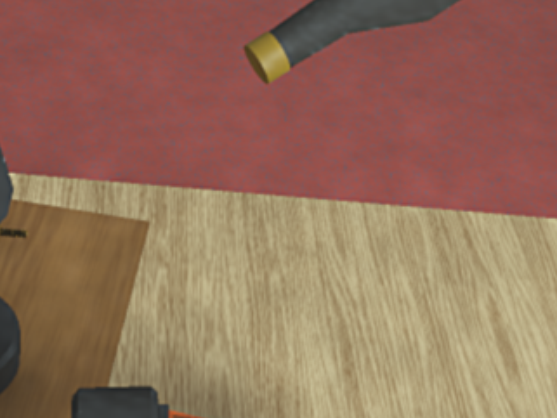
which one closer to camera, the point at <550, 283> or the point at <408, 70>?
the point at <550, 283>
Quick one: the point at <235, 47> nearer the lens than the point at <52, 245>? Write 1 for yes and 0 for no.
0
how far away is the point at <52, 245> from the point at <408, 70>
2122 mm
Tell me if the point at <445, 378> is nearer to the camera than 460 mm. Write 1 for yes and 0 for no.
0
